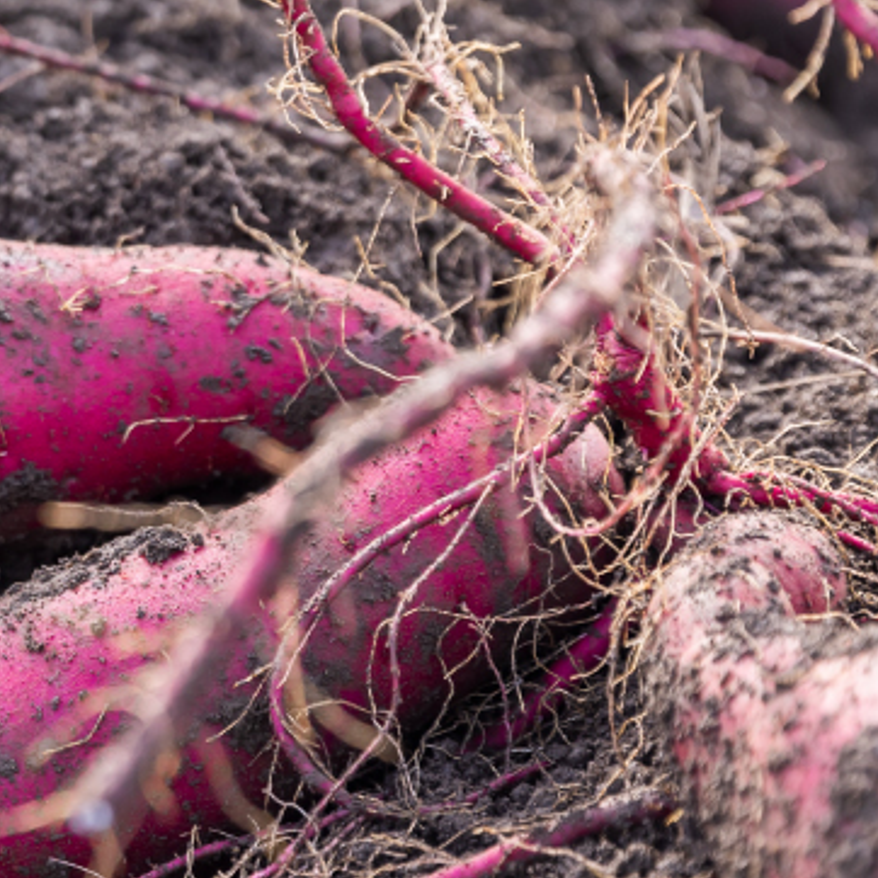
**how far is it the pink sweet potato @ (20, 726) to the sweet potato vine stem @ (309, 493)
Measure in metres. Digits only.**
0.109

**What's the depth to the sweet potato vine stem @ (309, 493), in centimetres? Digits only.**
25.2

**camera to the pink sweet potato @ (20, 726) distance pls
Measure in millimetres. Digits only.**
347

